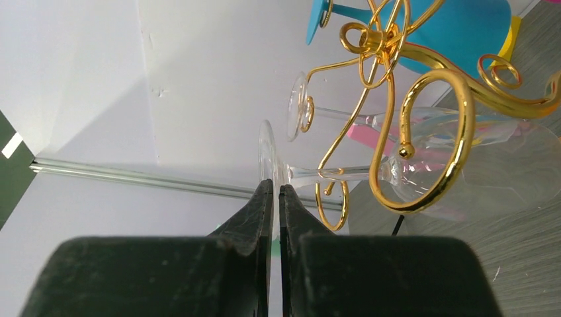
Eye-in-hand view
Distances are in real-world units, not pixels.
Q1. dist pixel (217, 97) to pixel (328, 72)?
A1. Approx. 238 millimeters.

Q2. Which is the closer of the two, pixel (134, 103) or pixel (69, 155)?
A2. Pixel (134, 103).

Q3. distance pixel (11, 180) and pixel (30, 189)
A3. Approx. 1039 millimeters.

Q4. which one is more distant pixel (365, 156) or pixel (217, 97)
A4. Pixel (365, 156).

Q5. Along the viewing direction, how far away is pixel (328, 72)?
A5. Approx. 554 millimeters.

Q6. closer to camera: pixel (11, 180) or pixel (30, 189)?
A6. Pixel (30, 189).

